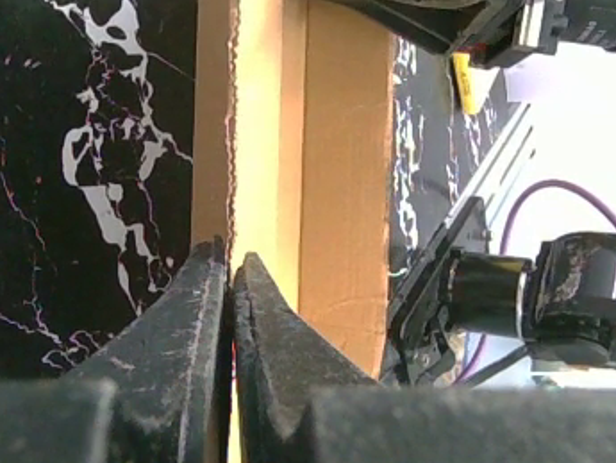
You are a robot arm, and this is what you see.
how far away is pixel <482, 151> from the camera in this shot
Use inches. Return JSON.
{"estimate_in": 25.9}
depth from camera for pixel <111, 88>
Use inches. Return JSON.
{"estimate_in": 9.9}
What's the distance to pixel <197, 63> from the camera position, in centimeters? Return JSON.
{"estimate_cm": 29.2}
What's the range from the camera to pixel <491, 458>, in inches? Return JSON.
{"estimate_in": 1.3}
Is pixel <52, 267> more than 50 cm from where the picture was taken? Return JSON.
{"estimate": false}
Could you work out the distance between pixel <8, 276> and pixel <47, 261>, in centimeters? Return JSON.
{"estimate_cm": 1.6}
